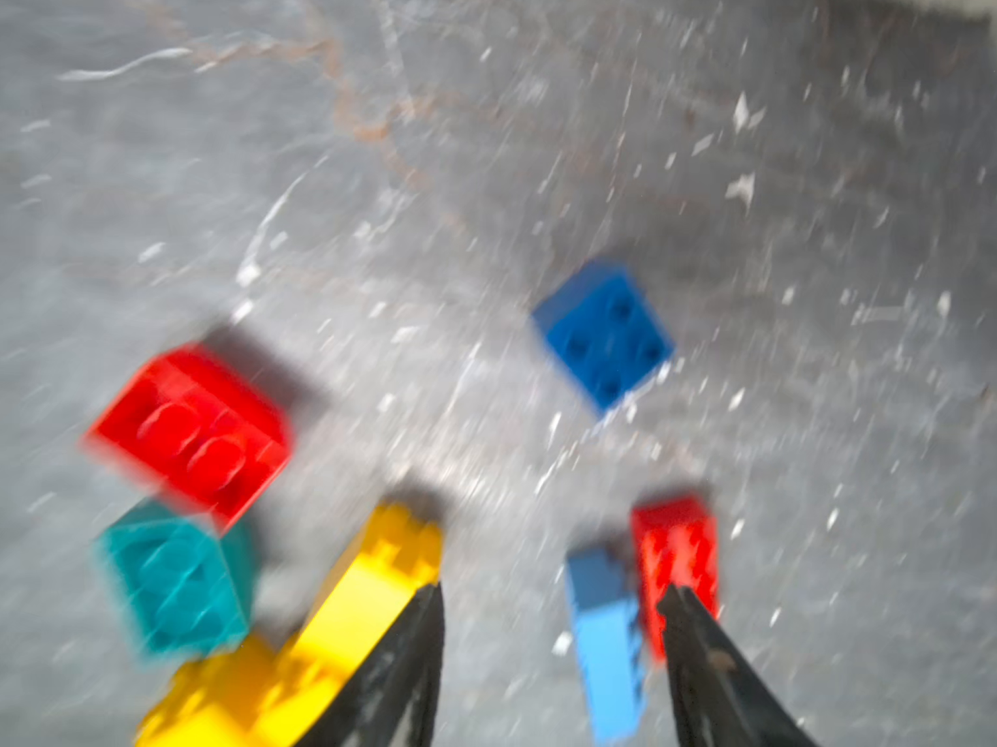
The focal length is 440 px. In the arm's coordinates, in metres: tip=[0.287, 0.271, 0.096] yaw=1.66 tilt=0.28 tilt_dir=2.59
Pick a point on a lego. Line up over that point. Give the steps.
Lego: pixel (187, 432)
Going straight down, the gripper lands at: (528, 434)
Error right in the picture ≈ -0.109 m
Error up in the picture ≈ 0.017 m
Picture right, in the arm's axes = (cos(yaw), sin(yaw)) = (cos(1.66), sin(1.66)) = (-0.089, 0.996)
Picture up, in the arm's axes = (-sin(yaw), cos(yaw)) = (-0.996, -0.089)
Move = error right × picture right + error up × picture up = -0.109 × (-0.089, 0.996) + 0.017 × (-0.996, -0.089) = (-0.007, -0.110) m
Goal = tip + move = (0.287, 0.271) + (-0.007, -0.110) = (0.280, 0.161) m
Distance to move = √((-0.007)² + (-0.110)²) = 0.110 m
Lined up before the move (within 0.02 m)? 0.110 ≥ 0.02, so no
